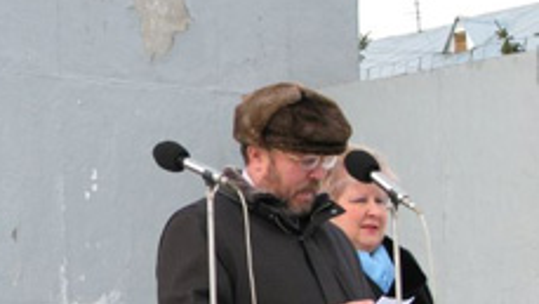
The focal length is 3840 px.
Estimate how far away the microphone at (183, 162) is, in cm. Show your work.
Edges: (154, 145), (227, 182)
Physical span across the view: about 18.2 cm
Apparent span = sqrt((227 - 154)^2 + (182 - 145)^2) = 82 px
Depth = focal length * physical span / apparent span = 3840 * 18.2 / 82 = 852.3 cm
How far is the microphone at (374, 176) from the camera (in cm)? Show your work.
Edges: (344, 156), (420, 211)
Physical span across the view: about 21.5 cm
Apparent span = sqrt((420 - 344)^2 + (211 - 156)^2) = 94 px
Depth = focal length * physical span / apparent span = 3840 * 21.5 / 94 = 878.3 cm
